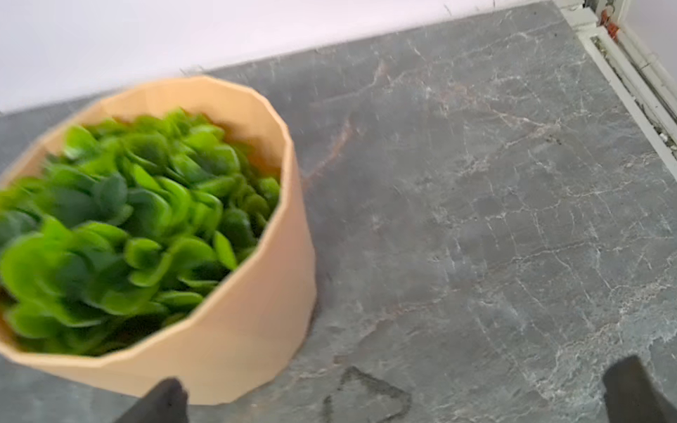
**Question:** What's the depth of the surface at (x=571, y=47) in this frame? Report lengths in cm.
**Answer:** Estimated at 37 cm.

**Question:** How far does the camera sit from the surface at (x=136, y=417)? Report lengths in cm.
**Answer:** 9 cm or so.

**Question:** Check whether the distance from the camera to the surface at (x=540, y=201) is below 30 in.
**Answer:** yes

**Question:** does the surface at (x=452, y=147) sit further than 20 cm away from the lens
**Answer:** yes

